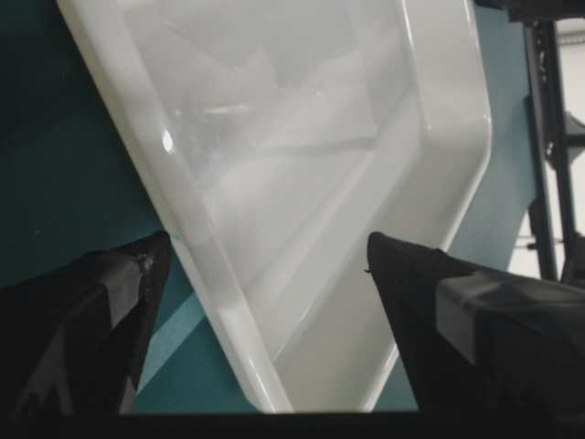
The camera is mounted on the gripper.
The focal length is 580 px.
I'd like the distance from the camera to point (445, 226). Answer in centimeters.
About 33.3 centimeters
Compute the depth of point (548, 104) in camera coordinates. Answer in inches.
About 30.3 inches
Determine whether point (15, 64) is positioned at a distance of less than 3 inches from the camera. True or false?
False
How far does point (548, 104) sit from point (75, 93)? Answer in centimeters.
About 73.3 centimeters
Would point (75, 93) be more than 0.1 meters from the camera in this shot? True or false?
True
